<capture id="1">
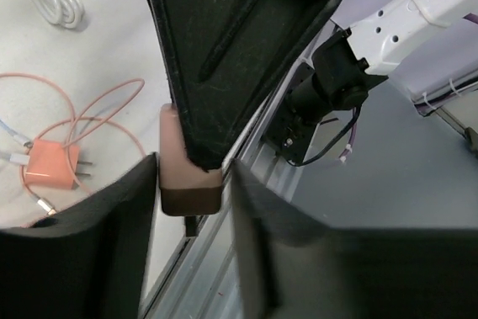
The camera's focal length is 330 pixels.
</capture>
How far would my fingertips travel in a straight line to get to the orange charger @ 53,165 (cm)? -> 21.4 cm.
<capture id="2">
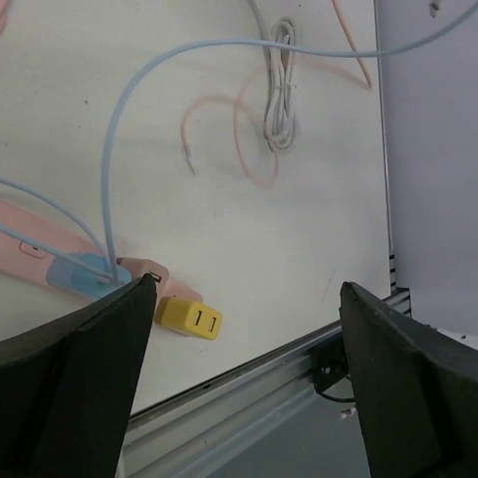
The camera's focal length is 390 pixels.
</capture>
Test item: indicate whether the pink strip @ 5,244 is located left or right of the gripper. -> Left.
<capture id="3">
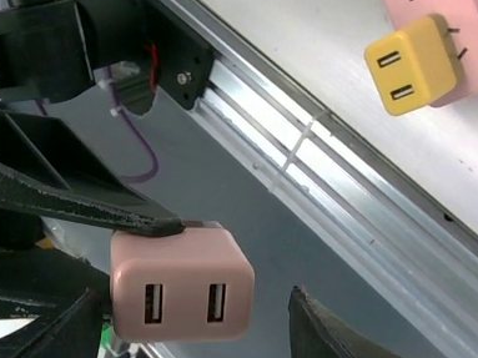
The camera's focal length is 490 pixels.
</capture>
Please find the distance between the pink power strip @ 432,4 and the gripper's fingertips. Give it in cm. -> 22.1 cm.
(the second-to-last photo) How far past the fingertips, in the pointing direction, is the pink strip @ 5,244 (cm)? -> 8.1 cm.
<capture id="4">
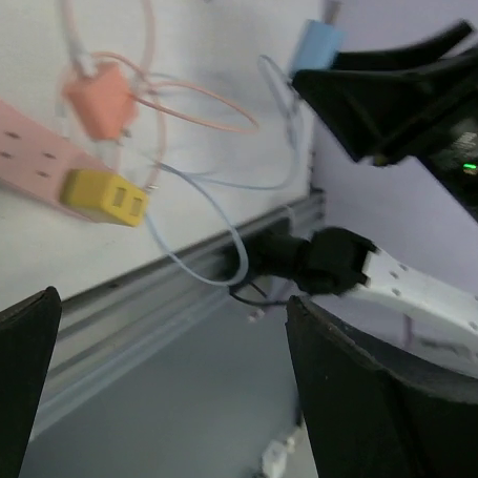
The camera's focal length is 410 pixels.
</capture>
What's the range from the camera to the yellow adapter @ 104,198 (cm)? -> 25.5 cm.
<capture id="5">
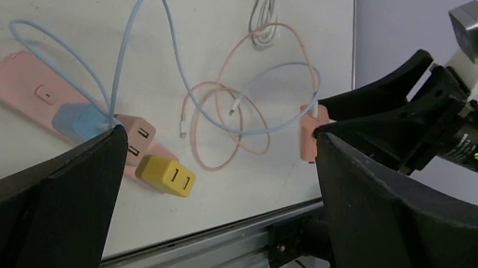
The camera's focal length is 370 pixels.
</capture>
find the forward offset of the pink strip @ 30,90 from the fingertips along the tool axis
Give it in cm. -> 10.7 cm.
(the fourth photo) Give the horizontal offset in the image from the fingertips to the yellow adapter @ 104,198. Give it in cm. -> 4.8 cm to the left.
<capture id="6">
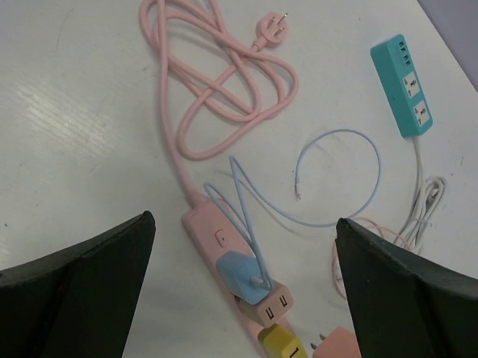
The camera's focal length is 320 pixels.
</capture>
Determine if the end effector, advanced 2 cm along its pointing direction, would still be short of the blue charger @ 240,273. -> Yes.
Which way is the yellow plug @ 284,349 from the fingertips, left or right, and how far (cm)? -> 3.3 cm to the right.
